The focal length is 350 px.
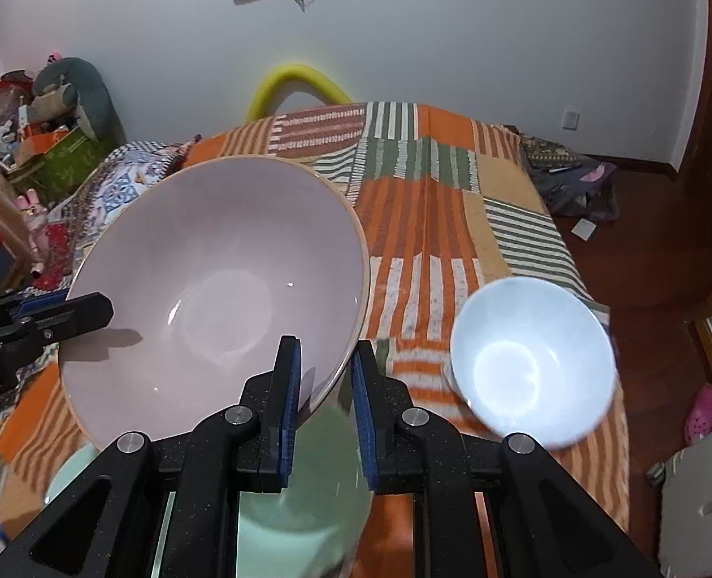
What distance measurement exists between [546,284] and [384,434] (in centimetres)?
25.9

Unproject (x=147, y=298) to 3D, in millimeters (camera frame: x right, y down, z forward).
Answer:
(-118, 7, 174)

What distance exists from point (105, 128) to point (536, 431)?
1.826 m

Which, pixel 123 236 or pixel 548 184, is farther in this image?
pixel 548 184

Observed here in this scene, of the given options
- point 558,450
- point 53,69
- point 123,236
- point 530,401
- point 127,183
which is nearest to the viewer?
point 123,236

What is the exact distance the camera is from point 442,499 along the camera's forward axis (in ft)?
0.185

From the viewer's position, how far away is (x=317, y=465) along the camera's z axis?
24.1 centimetres

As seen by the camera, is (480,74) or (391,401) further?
(480,74)

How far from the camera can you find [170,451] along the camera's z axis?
67 mm

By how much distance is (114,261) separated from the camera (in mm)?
162

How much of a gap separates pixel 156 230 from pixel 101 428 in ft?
0.372

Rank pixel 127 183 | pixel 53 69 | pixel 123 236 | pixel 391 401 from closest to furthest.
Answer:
pixel 391 401 → pixel 123 236 → pixel 127 183 → pixel 53 69

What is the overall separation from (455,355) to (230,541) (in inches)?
8.47

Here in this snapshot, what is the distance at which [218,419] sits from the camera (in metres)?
0.075

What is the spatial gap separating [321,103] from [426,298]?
1282 mm

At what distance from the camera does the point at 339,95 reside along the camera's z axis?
4.202ft

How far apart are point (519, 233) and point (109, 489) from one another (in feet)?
1.631

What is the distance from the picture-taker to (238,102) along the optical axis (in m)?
1.300

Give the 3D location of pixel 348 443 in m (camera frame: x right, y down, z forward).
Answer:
(-0.003, 0.118, 0.248)

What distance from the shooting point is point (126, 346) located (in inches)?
6.23

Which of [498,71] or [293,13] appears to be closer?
[293,13]

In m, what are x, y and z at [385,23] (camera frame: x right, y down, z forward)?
(0.142, -1.006, 1.051)

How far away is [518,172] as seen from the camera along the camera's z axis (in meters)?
0.559
